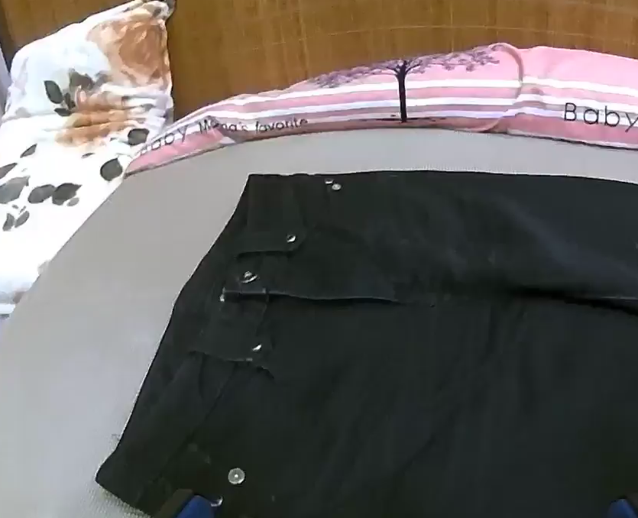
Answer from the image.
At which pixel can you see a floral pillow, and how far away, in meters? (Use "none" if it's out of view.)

(62, 147), 0.71 metres

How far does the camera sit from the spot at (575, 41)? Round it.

0.57 metres.

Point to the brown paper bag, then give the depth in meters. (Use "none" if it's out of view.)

none

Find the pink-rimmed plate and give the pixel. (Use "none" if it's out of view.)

none

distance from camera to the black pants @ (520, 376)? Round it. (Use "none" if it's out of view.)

0.25 metres.

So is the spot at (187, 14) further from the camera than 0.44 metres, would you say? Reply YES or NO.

YES.

